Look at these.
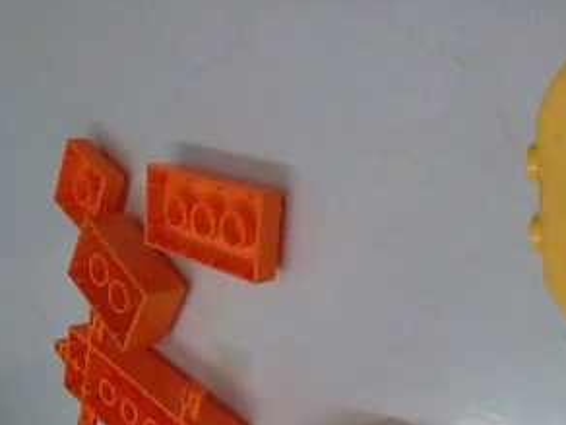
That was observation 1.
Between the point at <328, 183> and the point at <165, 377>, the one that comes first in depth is the point at <328, 183>.
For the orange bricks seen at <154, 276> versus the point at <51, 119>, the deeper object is the point at <51, 119>.
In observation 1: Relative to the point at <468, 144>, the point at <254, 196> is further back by 5.1cm.
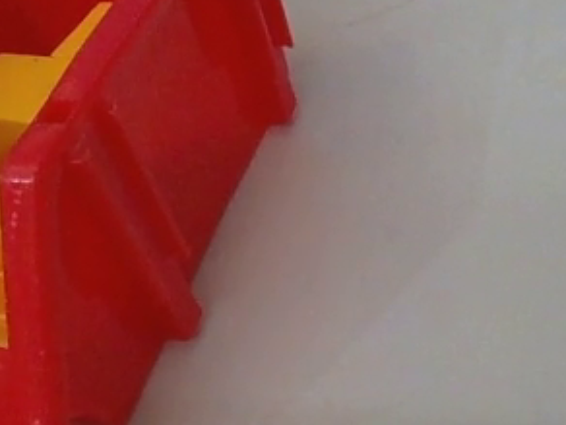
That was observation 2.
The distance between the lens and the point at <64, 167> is 15.7cm.
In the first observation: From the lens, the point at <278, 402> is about 27.7cm away.
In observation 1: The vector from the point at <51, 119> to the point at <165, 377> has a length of 13.9cm.
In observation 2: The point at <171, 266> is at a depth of 19.9cm.
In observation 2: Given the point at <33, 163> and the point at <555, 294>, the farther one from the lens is the point at <555, 294>.
